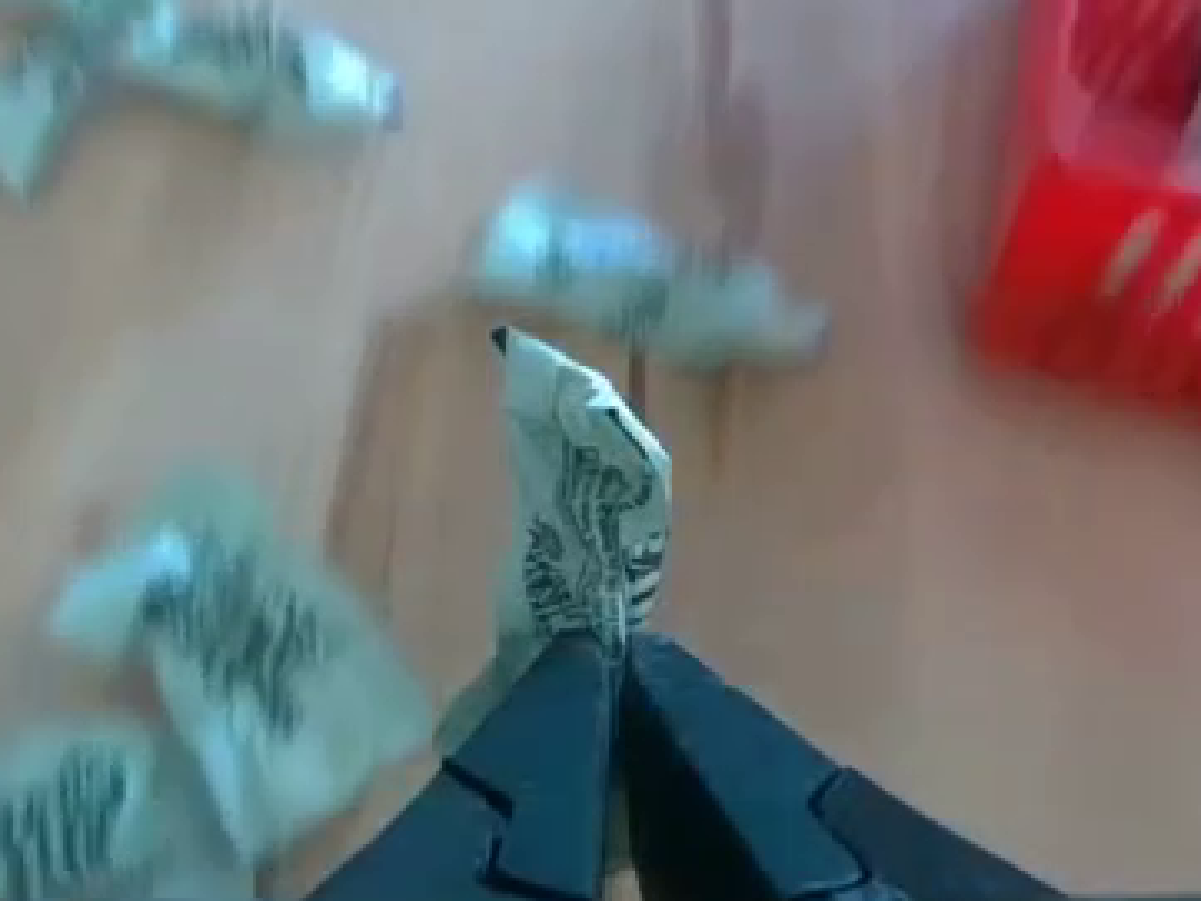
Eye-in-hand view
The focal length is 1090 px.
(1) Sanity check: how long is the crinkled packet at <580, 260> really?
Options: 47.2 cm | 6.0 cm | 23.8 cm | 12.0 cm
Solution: 6.0 cm
